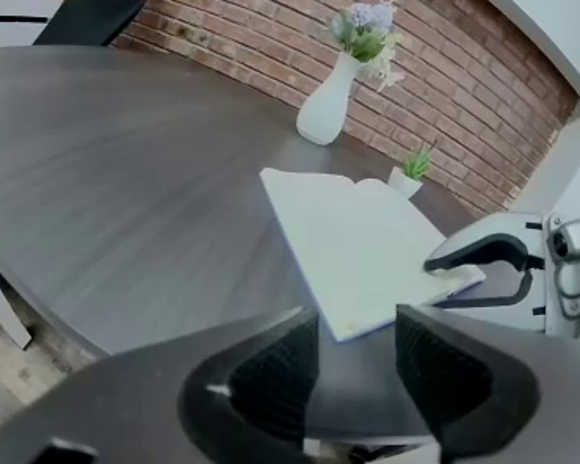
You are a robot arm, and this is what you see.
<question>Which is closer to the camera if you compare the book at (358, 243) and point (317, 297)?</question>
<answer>Point (317, 297)</answer>
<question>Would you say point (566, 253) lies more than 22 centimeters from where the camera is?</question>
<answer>No</answer>
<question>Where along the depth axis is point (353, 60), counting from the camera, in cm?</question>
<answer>About 39.3 centimeters</answer>
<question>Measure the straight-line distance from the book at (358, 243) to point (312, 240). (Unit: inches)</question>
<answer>About 2.0 inches</answer>
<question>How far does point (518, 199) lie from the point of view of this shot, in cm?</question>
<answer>About 71.7 centimeters</answer>
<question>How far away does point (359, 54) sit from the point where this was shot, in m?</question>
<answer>About 0.371 meters</answer>
